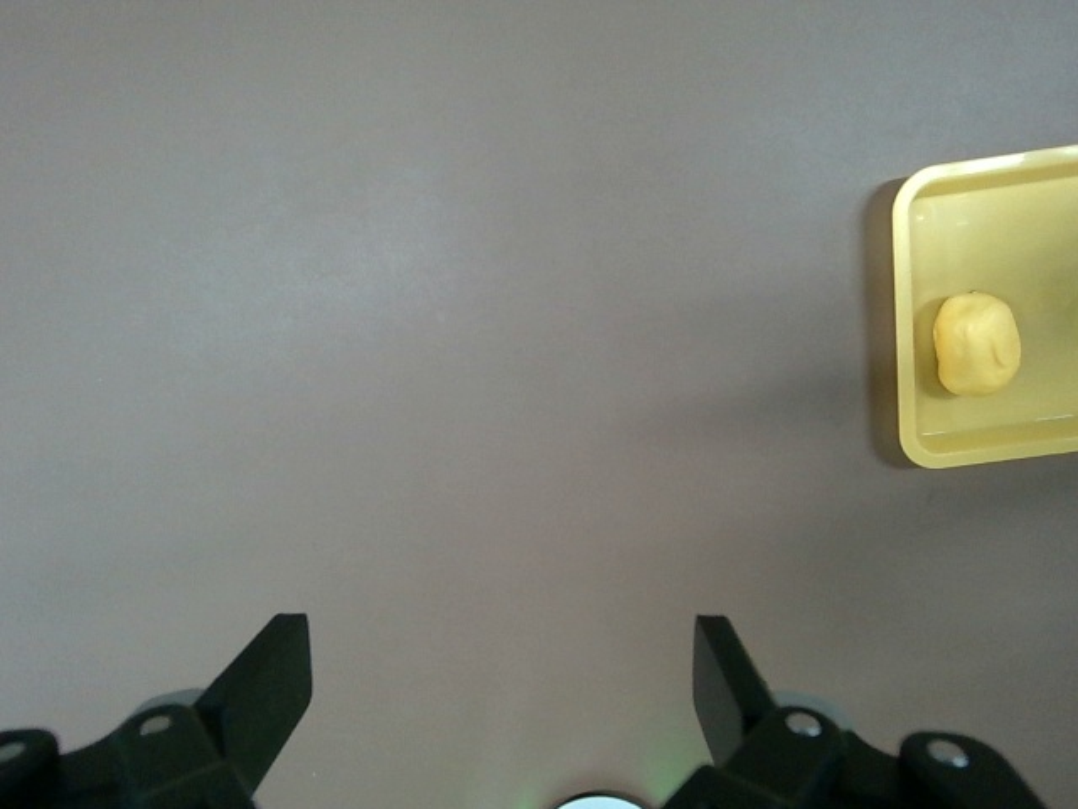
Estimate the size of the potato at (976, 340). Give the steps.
True span: about 8.8 cm
Edge pixels: (971, 292), (982, 394)
Span in the image = sqrt((982 - 971)^2 + (394 - 292)^2) = 103 px
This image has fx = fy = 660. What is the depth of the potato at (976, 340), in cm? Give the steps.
Distance = focal length * true span / span in the image = 660 * 8.8 / 103 = 56.4 cm
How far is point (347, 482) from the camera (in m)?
0.627
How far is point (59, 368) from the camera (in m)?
0.613
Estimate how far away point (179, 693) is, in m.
0.682
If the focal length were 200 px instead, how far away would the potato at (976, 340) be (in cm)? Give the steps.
Distance = focal length * true span / span in the image = 200 * 8.8 / 103 = 17.1 cm
